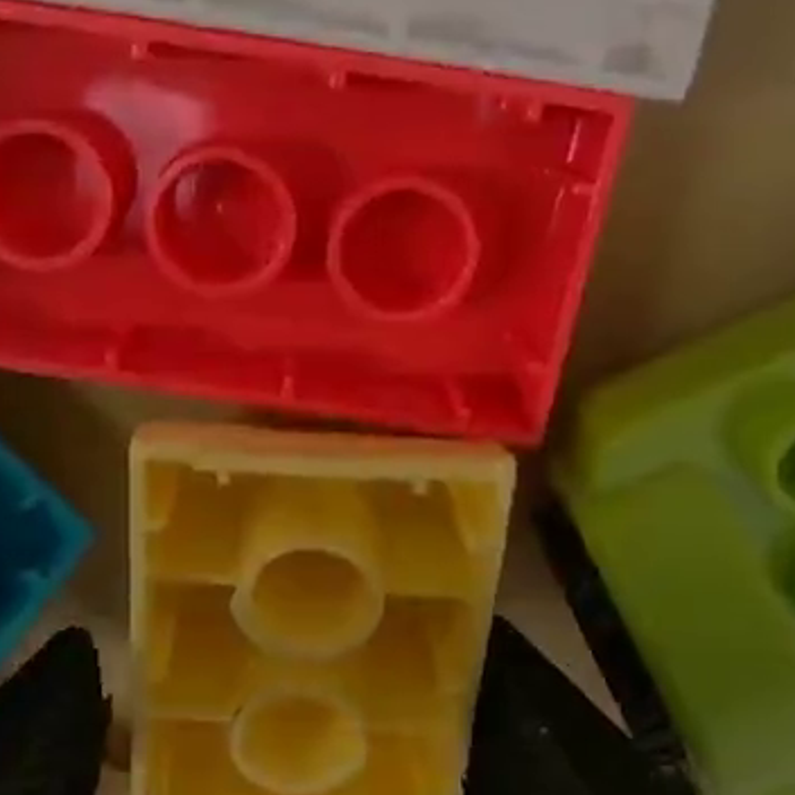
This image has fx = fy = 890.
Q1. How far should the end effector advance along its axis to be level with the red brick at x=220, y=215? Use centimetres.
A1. About 1 centimetre

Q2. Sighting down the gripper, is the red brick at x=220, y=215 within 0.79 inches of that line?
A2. Nope

